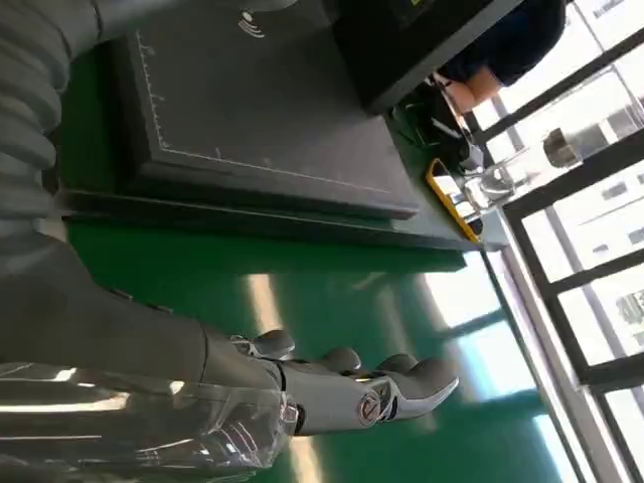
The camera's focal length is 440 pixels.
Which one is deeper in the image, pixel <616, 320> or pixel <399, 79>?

pixel <616, 320>

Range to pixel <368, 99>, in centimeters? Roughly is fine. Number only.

60

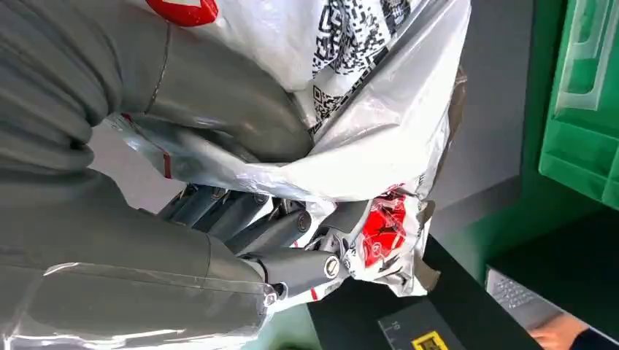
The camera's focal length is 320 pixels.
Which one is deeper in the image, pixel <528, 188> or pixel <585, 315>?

pixel <528, 188>

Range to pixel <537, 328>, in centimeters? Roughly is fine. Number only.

71

